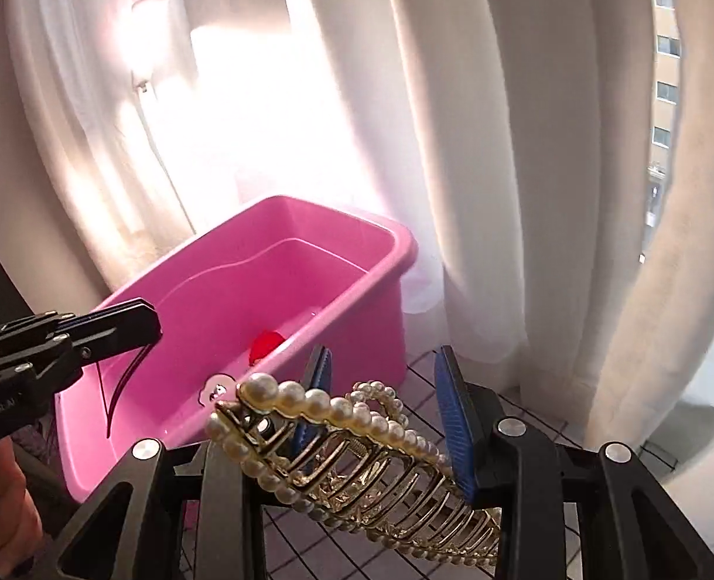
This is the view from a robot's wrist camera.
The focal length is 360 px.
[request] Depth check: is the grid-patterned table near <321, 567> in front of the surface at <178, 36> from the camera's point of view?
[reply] yes
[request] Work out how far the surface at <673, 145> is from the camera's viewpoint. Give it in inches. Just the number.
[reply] 4.4
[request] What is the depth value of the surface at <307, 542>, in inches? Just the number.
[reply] 11.2
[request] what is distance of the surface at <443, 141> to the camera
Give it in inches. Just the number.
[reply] 8.2
